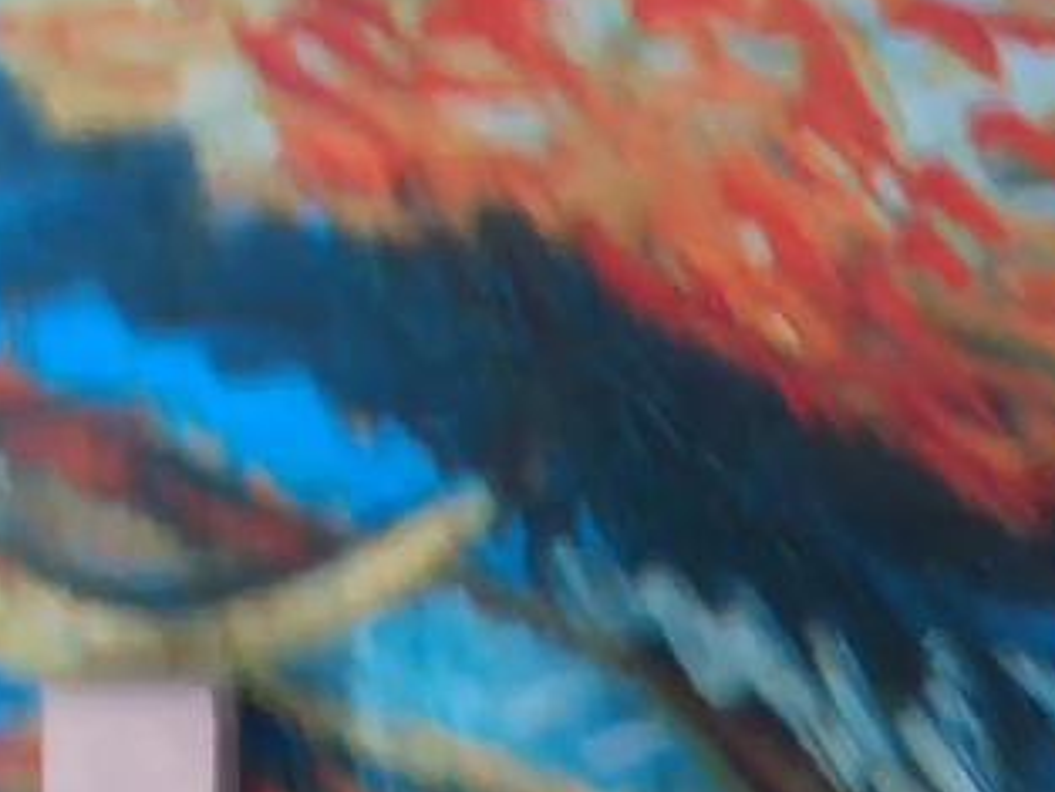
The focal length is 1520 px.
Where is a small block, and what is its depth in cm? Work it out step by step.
Pixel: (139, 766)
Endpoints: (45, 775), (237, 775)
Size in the image = 237 - 45 = 192 px
Actual size: about 3.3 cm
Depth = focal length * actual size / size in the image = 1520 * 3.3 / 192 = 26.1 cm
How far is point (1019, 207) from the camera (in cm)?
27.8
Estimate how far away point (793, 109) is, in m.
0.277
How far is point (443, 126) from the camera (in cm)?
27.7
